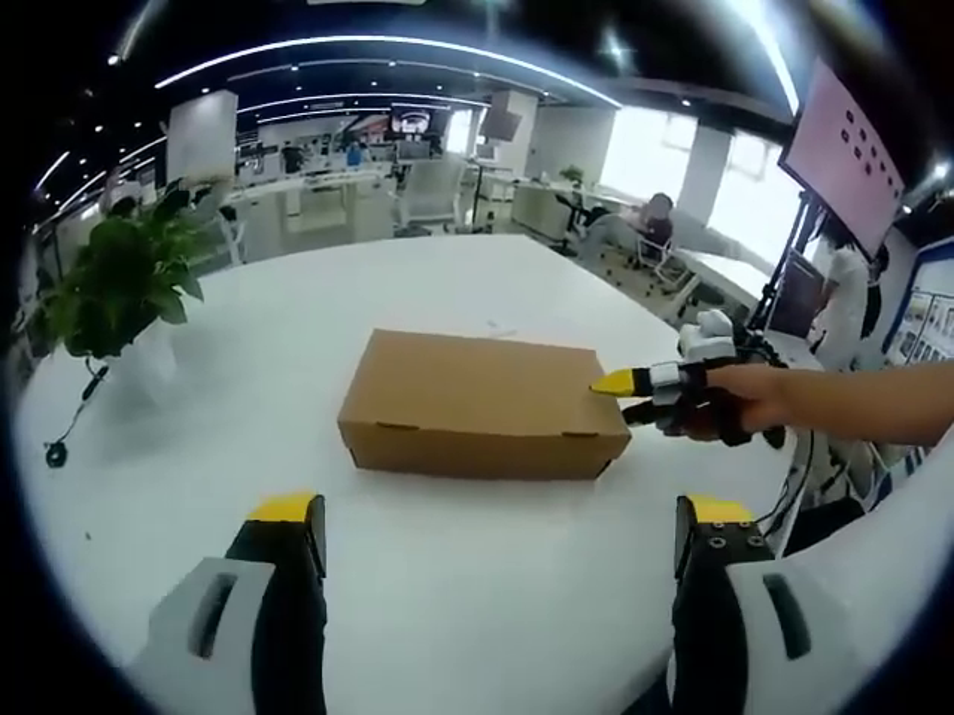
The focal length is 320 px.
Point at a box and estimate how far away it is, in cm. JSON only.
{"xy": [444, 405], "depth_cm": 30.9}
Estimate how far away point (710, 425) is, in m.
0.287
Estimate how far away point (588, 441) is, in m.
0.309
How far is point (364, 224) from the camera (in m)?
2.546
